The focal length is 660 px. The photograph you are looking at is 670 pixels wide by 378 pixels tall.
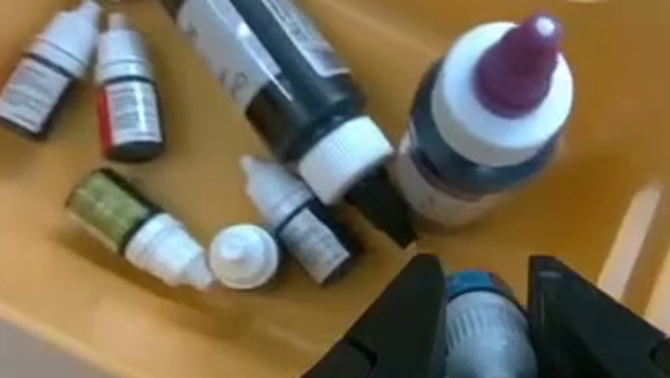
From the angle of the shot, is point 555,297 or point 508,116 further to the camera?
point 508,116

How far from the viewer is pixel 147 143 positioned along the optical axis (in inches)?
8.23

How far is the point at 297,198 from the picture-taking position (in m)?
0.203

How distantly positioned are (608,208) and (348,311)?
0.088m

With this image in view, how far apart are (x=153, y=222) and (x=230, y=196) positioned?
2.7 centimetres

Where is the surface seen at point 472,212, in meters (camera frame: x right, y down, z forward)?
(0.039, 0.007, 0.182)

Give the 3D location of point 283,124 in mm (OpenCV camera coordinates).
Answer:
(-14, -19, 196)

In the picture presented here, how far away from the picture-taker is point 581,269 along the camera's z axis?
0.575 feet

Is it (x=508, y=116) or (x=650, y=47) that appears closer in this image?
(x=508, y=116)

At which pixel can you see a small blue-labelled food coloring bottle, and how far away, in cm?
(482, 360), 8.5 cm

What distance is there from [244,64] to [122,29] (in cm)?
5.0

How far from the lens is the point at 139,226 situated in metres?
0.204

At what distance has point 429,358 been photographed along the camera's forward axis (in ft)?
0.230

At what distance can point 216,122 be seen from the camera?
0.225 meters

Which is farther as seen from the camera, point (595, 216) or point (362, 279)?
point (362, 279)

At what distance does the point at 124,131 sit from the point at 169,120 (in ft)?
0.068

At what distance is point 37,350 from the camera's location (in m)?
0.217

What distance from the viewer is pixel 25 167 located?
0.732ft
